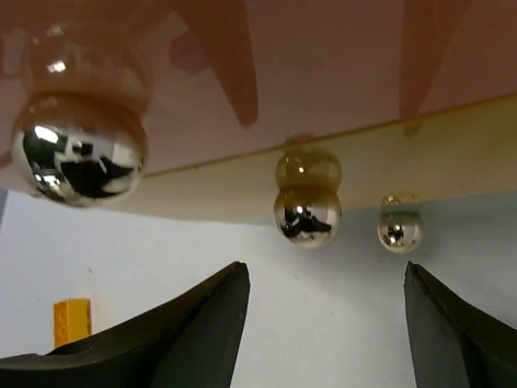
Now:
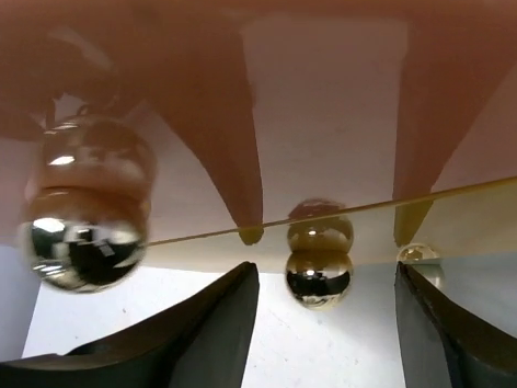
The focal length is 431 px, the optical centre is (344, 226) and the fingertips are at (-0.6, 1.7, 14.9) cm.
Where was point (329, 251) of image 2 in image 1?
[318, 189]
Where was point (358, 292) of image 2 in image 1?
[339, 240]
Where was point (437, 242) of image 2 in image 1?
[418, 185]
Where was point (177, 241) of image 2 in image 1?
[167, 174]
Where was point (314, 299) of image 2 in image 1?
[303, 236]
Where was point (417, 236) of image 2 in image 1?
[400, 175]
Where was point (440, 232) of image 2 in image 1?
[423, 170]
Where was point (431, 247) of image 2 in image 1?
[411, 194]
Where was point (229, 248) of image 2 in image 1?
[215, 186]
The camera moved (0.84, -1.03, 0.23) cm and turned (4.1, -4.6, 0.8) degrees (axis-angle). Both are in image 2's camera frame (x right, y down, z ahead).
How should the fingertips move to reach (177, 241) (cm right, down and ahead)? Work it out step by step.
Same point in image 1: (167, 174)
Lens distortion: small
Without the rotation = (167, 174) rotated by (-4.1, 4.6, -0.8) degrees = (207, 208)
Parallax in y = 208 - 241 = -33 px
Pixels from centre = 208 - 226 = -18 px
Depth = (focal length × move down - pixels from centre × move ahead) / parallax = (431 × (-1.03) - (-18) × 0.23) / (-33) = (-443.93 - (-4.14)) / (-33) = -439.79 / (-33) = 13.3 cm
Right of the camera = (x - centre x) × depth / focal length = (177 - 344) × 13.3 / 431 = -5.2 cm
Down from the camera = (y - centre y) × depth / focal length = (241 - 226) × 13.3 / 431 = 0.5 cm
Offset = (right, down, depth) - fingertips = (-5.2, 0.5, 13.3) - (-0.6, 1.7, 14.9) = (-4.6, -1.2, -1.6) cm
If I closed now, would that point be between the fingertips? no
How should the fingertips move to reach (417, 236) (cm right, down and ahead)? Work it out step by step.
Same point in image 1: (400, 175)
Lens distortion: small
Without the rotation = (400, 175) rotated by (-4.1, 4.6, -0.8) degrees = (435, 205)
Parallax in y = 205 - 236 = -31 px
Pixels from centre = 205 - 226 = -21 px
Depth = (focal length × move down - pixels from centre × move ahead) / parallax = (431 × (-1.03) - (-21) × 0.23) / (-31) = (-443.93 - (-4.83)) / (-31) = -439.1 / (-31) = 14.2 cm
Right of the camera = (x - centre x) × depth / focal length = (417 - 344) × 14.2 / 431 = 2.4 cm
Down from the camera = (y - centre y) × depth / focal length = (236 - 226) × 14.2 / 431 = 0.3 cm
Offset = (right, down, depth) - fingertips = (2.4, 0.3, 14.2) - (-0.6, 1.7, 14.9) = (3.0, -1.4, -0.7) cm
If I closed now, would that point be between the fingertips? maybe
